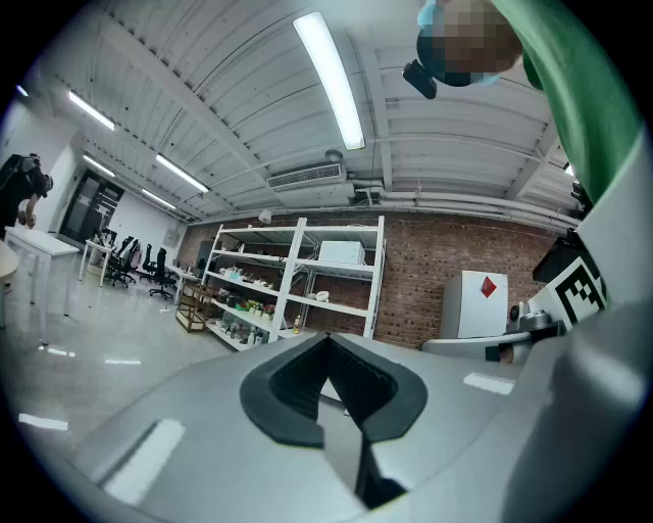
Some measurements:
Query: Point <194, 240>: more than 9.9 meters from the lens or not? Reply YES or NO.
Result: NO
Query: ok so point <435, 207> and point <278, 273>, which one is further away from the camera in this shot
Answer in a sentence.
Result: Depth comparison of point <435, 207> and point <278, 273>: the farther is point <278, 273>.
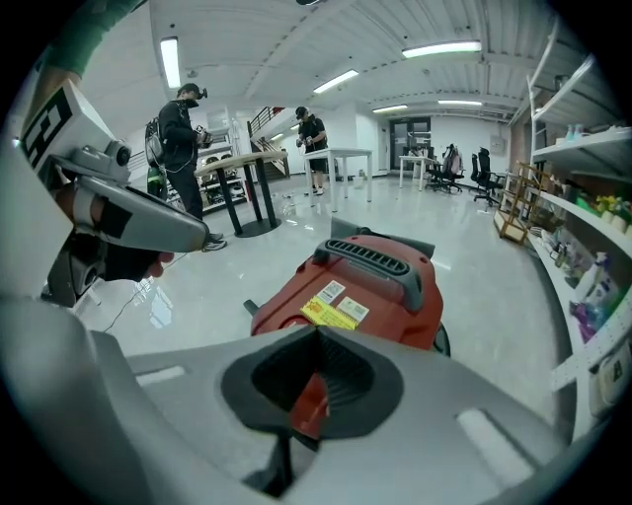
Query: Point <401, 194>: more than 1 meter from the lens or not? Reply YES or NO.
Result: YES
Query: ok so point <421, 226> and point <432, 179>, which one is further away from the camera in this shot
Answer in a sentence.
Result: Depth comparison of point <421, 226> and point <432, 179>: the farther is point <432, 179>.
